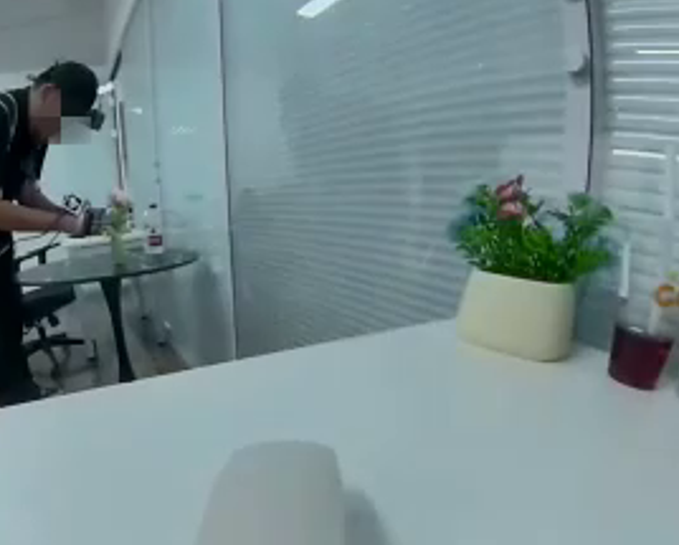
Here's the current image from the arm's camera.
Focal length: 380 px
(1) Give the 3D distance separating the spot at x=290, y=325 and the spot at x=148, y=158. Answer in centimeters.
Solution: I'd say 186.4 centimeters.
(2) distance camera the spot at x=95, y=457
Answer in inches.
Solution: Looks like 6.8 inches.
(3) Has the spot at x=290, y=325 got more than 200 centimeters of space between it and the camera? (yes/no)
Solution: no
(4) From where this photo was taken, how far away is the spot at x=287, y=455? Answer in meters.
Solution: The spot at x=287, y=455 sits about 0.117 meters away.
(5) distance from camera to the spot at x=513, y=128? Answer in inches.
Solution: It's about 20.7 inches away.
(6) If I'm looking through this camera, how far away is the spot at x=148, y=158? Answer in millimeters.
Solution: 2308 millimeters or so.
